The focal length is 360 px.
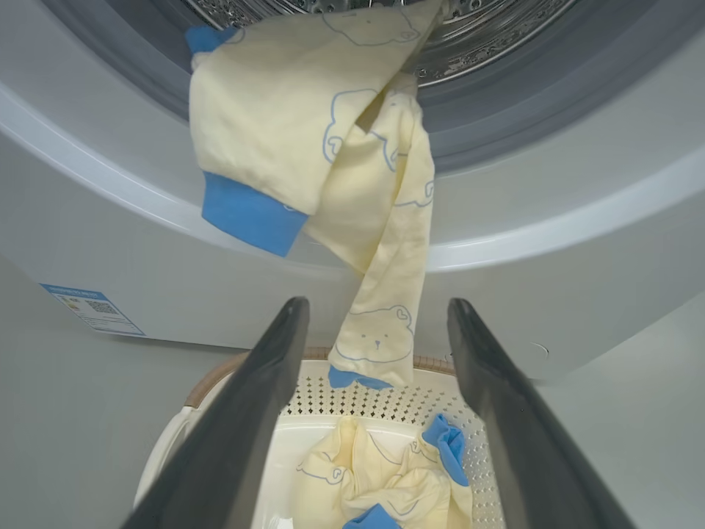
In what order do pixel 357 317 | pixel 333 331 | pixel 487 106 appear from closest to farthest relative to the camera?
pixel 487 106, pixel 357 317, pixel 333 331

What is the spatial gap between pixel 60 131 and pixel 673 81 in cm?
33.3

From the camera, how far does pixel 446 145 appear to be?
0.20 m

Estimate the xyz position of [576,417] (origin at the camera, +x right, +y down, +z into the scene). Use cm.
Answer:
(28.1, 19.3, 43.5)

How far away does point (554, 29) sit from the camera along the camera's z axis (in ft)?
0.56

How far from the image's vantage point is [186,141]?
22.1 centimetres

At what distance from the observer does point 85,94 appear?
0.20 meters

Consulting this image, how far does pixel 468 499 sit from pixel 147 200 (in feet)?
1.26

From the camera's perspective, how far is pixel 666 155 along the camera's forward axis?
0.18 metres

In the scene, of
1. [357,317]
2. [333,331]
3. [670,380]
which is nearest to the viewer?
[357,317]

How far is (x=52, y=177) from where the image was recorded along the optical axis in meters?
0.23

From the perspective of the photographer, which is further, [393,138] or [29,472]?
[29,472]

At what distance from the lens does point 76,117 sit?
0.695ft

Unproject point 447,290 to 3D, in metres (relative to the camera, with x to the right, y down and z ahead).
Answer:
(0.076, 0.021, 0.287)

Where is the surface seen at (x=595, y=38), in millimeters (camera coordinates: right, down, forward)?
(110, -103, 150)

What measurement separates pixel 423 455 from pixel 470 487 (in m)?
0.06

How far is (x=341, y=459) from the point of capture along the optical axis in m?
0.38

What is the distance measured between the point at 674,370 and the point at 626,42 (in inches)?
21.24

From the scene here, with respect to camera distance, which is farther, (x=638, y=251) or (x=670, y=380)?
(x=670, y=380)

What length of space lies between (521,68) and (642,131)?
0.07 metres

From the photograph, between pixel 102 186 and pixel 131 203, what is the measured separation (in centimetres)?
1.9

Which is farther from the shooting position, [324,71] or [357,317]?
[357,317]

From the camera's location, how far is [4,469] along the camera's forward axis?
382 mm
